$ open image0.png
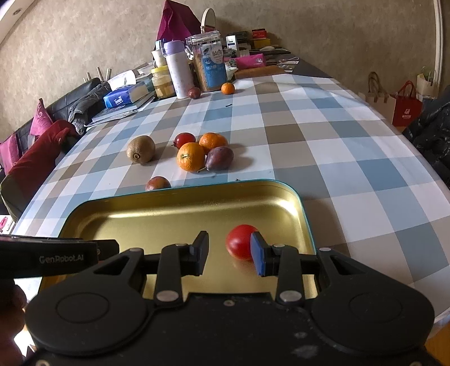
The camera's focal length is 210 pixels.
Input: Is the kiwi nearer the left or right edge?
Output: left
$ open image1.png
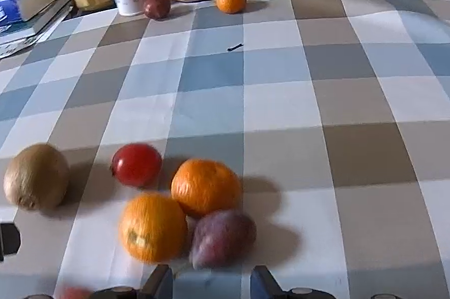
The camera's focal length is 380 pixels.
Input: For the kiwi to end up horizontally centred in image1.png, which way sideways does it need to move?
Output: right
